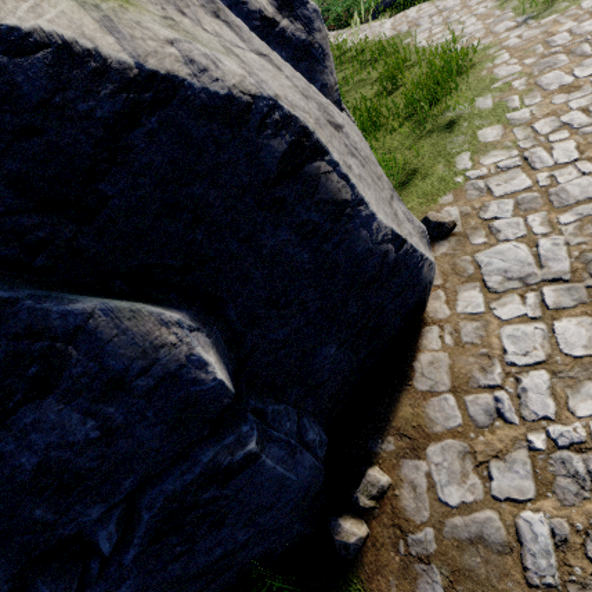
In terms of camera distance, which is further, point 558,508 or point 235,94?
point 558,508

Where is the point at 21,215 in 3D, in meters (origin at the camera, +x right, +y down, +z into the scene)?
(-1.02, -0.29, 1.64)

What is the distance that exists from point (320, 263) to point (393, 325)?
1167mm

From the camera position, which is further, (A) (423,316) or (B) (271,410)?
(A) (423,316)

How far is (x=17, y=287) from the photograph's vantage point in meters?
1.63

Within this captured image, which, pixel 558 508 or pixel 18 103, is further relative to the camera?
pixel 558 508

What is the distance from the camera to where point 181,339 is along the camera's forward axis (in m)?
1.90

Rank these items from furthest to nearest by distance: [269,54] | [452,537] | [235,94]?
[452,537] > [269,54] > [235,94]

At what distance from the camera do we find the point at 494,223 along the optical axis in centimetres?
416

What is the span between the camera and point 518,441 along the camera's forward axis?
293cm

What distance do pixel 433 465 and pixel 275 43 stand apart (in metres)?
4.67

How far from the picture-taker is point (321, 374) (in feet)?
9.39

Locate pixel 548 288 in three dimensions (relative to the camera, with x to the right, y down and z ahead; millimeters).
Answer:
(1957, -39, 3529)

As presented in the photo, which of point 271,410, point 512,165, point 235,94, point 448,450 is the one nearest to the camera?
point 235,94

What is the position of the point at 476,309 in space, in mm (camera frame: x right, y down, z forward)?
(1455, 126, 3640)

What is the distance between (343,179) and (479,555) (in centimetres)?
240

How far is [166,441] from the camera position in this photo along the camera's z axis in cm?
197

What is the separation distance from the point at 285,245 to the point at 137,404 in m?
1.05

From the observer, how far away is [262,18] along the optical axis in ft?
16.6

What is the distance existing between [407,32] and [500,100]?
19.8 ft

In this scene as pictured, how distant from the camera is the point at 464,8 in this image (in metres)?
9.65

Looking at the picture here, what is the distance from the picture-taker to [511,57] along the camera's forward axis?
635 cm

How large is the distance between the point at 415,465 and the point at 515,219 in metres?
2.41
